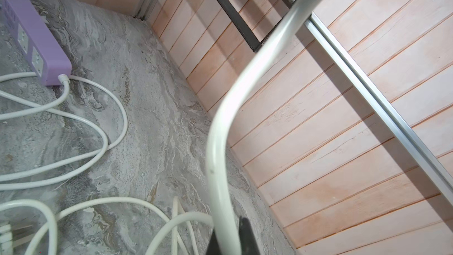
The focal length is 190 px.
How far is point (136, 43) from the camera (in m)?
0.574
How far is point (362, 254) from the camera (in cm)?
49.7
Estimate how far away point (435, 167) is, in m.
0.382
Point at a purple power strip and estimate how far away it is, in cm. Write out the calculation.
Position in the image: (47, 58)
Edges: (20, 47), (48, 29)
Span in the image = √((48 − 20)² + (47 − 29)²) = 33 px
Actual span ≈ 5.5 cm
Depth = focal length × actual span / span in the image = 190 × 5.5 / 33 = 31.7 cm
